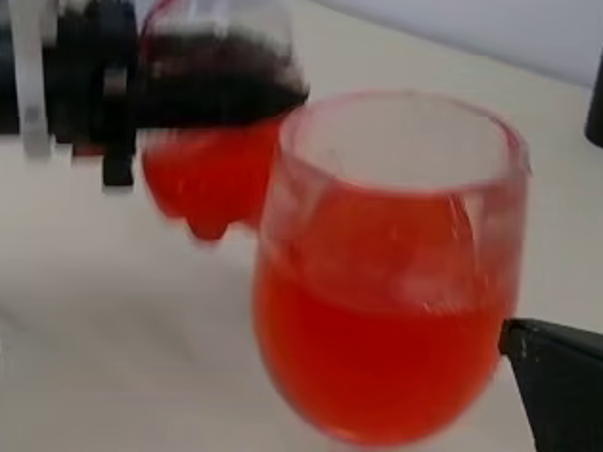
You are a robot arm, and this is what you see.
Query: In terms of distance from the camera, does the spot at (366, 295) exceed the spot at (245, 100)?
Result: No
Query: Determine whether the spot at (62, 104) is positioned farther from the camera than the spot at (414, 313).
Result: Yes
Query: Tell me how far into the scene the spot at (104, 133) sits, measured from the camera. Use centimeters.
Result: 29.8 centimeters
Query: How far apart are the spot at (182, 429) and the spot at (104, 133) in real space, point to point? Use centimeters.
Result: 13.5 centimeters
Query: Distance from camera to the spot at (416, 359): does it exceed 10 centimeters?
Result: Yes
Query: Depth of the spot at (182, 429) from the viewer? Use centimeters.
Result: 33.1 centimeters
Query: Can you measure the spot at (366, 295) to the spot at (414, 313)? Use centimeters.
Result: 1.2 centimeters
